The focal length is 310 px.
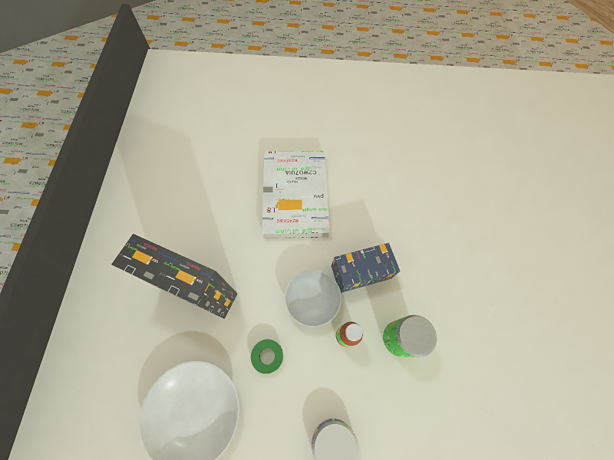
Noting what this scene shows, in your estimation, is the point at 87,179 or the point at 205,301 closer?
the point at 205,301

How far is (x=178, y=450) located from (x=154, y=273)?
344 mm

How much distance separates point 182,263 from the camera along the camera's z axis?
0.517 m

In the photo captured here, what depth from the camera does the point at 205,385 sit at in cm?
62.4

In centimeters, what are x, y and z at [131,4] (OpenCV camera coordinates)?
(-115.3, -148.1, 204.5)

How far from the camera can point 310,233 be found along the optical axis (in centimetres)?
73.3

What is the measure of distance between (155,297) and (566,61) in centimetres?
265.4

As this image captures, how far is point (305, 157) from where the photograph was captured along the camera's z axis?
80.5cm

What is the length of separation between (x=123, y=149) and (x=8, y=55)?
1869 millimetres

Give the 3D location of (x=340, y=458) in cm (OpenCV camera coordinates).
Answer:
(6.0, 41.0, 55.7)

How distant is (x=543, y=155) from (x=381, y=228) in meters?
0.524

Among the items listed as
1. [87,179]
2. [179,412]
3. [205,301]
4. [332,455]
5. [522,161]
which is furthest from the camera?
[522,161]

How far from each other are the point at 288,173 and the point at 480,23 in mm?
2174

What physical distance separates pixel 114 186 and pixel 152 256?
390mm

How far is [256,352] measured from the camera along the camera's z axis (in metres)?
0.636

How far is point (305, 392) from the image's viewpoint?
627mm

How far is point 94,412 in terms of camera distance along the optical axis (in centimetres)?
60.5

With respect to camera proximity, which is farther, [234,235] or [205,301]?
[234,235]

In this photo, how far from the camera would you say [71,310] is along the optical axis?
0.676 meters

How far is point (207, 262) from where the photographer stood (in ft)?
2.375

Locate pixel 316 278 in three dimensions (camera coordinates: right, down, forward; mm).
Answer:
(22, 110, 701)

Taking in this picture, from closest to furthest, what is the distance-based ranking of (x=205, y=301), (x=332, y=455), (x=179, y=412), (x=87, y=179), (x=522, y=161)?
1. (x=205, y=301)
2. (x=332, y=455)
3. (x=179, y=412)
4. (x=87, y=179)
5. (x=522, y=161)
